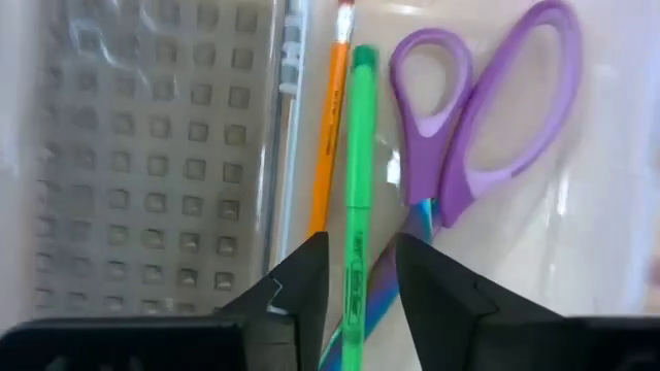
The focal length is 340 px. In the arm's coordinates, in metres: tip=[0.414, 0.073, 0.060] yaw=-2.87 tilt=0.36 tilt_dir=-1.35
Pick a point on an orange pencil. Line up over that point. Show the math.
Orange pencil: at (329, 134)
Spot straight below the gripper: (356, 237)
Offset right in the picture ≈ -0.011 m
Offset up in the picture ≈ 0.043 m
Picture right, in the arm's axes = (cos(yaw), sin(yaw)) = (cos(-2.87), sin(-2.87)) = (-0.963, -0.268)
Picture up, in the arm's axes = (-sin(yaw), cos(yaw)) = (0.268, -0.963)
Move = offset right × picture right + offset up × picture up = -0.011 × (-0.963, -0.268) + 0.043 × (0.268, -0.963) = (0.022, -0.038) m
Goal = tip + move = (0.414, 0.073) + (0.022, -0.038) = (0.436, 0.035) m
Distance to move = √(0.022² + (-0.038)²) = 0.044 m
Lined up before moving (within 0.02 m)? 0.044 ≥ 0.02, so no
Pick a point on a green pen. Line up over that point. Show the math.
Green pen: at (359, 186)
Spot straight below the gripper: (356, 237)
Offset right in the picture ≈ 0.001 m
Offset up in the picture ≈ 0.021 m
Picture right, in the arm's axes = (cos(yaw), sin(yaw)) = (cos(-2.87), sin(-2.87)) = (-0.963, -0.268)
Picture up, in the arm's axes = (-sin(yaw), cos(yaw)) = (0.268, -0.963)
Move = offset right × picture right + offset up × picture up = 0.001 × (-0.963, -0.268) + 0.021 × (0.268, -0.963) = (0.005, -0.020) m
Goal = tip + move = (0.414, 0.073) + (0.005, -0.020) = (0.419, 0.053) m
Distance to move = √(0.005² + (-0.020)²) = 0.021 m
Lined up before moving (within 0.02 m)? 0.021 ≥ 0.02, so no
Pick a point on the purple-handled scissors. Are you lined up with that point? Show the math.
Purple-handled scissors: at (474, 113)
Spot straight below the gripper: (356, 237)
Offset right in the picture ≈ 0.053 m
Offset up in the picture ≈ 0.053 m
Picture right, in the arm's axes = (cos(yaw), sin(yaw)) = (cos(-2.87), sin(-2.87)) = (-0.963, -0.268)
Picture up, in the arm's axes = (-sin(yaw), cos(yaw)) = (0.268, -0.963)
Move = offset right × picture right + offset up × picture up = 0.053 × (-0.963, -0.268) + 0.053 × (0.268, -0.963) = (-0.037, -0.065) m
Goal = tip + move = (0.414, 0.073) + (-0.037, -0.065) = (0.377, 0.008) m
Distance to move = √((-0.037)² + (-0.065)²) = 0.075 m
Lined up (within 0.02 m)? 0.075 ≥ 0.02, so no
